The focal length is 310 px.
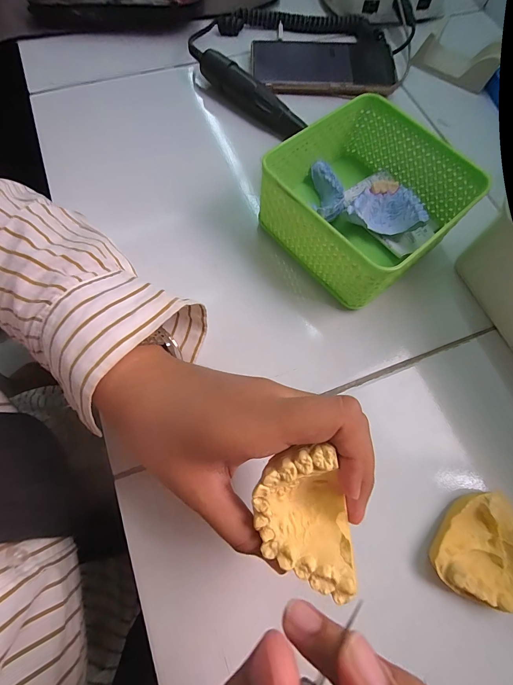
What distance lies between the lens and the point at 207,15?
376mm

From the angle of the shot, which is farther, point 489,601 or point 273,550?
point 489,601

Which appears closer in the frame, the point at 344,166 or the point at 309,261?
the point at 309,261

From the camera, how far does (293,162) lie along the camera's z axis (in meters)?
0.257

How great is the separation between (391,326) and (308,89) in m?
0.271

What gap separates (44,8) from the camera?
13.76 inches

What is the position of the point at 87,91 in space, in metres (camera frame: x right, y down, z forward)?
(-0.189, -0.279, 0.343)

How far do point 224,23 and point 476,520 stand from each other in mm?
552

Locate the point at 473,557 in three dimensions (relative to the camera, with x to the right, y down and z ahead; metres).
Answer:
(0.138, 0.136, 0.196)

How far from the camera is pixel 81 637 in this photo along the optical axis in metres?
0.197

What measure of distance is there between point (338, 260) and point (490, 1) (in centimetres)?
50.0

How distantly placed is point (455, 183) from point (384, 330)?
13.9 cm

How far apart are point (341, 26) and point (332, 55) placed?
2.70 inches

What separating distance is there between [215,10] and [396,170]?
0.322 metres

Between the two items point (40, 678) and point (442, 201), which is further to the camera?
point (442, 201)

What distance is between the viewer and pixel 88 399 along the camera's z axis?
0.154 meters

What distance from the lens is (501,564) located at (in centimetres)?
19.4

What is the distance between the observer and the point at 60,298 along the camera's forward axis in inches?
6.84

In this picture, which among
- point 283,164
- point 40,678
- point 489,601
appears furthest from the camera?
point 283,164

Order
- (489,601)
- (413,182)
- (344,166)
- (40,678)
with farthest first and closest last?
(344,166) > (413,182) > (489,601) > (40,678)

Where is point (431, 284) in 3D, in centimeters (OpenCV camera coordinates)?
(16.7, -5.6, 29.5)

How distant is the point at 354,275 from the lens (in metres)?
0.221

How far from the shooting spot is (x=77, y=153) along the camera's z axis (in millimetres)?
422
